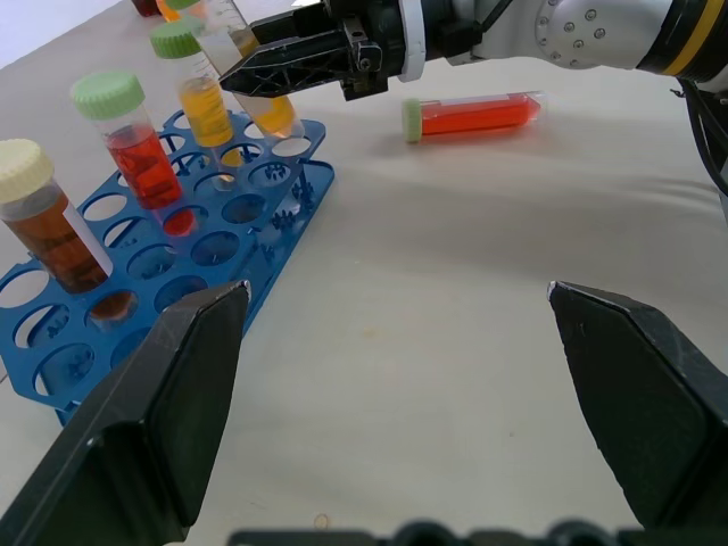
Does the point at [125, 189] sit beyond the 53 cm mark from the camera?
No

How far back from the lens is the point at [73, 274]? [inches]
Its depth is about 9.2 in.

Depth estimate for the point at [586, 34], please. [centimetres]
About 23.8 cm from the camera.

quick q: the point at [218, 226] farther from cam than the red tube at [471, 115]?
No

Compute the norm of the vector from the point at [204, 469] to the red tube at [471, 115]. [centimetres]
Close to 34.5 cm.

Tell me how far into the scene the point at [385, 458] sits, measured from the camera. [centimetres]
I'd estimate 21.2 cm.

